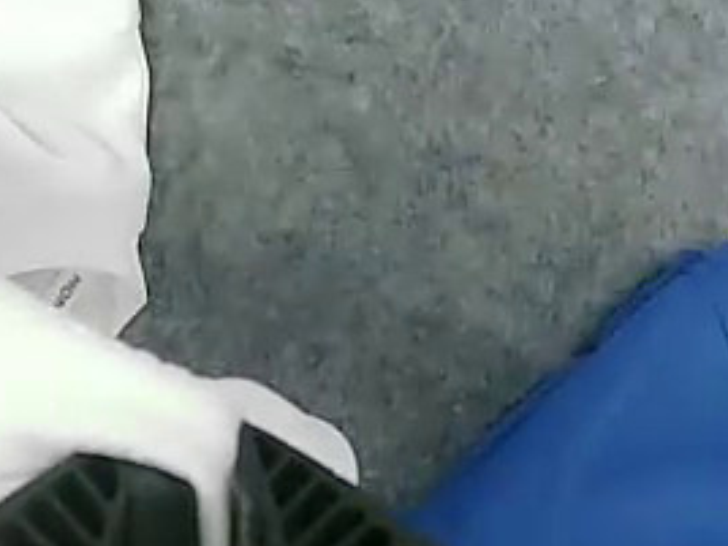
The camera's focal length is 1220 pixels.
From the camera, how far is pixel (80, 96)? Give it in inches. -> 11.9
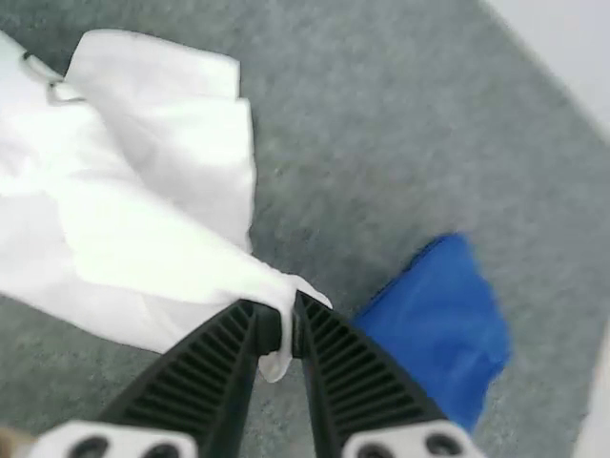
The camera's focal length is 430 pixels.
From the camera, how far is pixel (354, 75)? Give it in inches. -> 14.5
